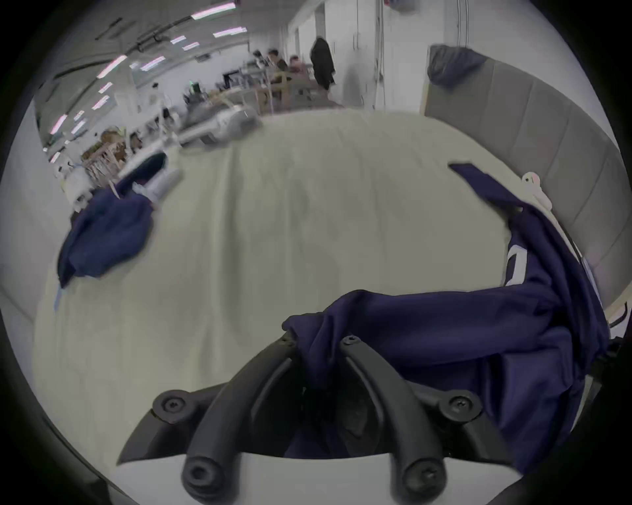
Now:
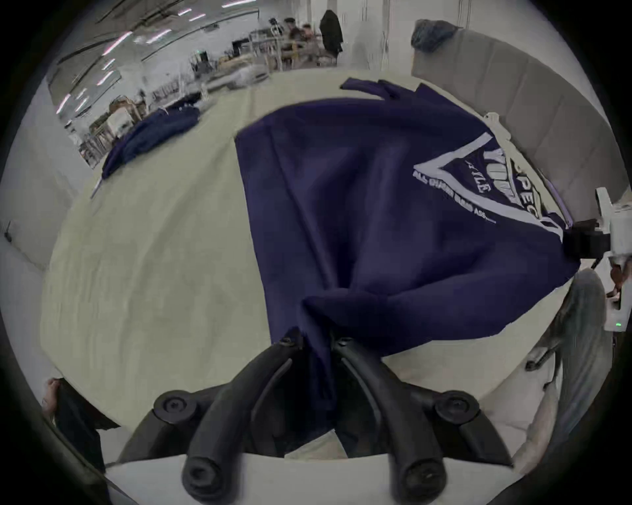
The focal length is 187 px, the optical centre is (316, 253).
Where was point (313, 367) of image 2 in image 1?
on the gripper
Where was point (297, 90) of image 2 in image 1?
[297, 170]
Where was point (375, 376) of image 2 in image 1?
on the gripper
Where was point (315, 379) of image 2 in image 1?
on the gripper
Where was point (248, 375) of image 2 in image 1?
on the gripper
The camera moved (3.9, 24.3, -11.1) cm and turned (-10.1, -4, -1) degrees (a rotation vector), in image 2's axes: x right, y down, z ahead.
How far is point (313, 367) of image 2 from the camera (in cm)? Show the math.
Same point in image 1: it moves with the camera, so can't triangulate
Depth ≈ 8.4 cm
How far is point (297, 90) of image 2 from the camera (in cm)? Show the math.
Same point in image 1: (297, 170)
Lens distortion: too large to triangulate
Depth ≈ 36.4 cm
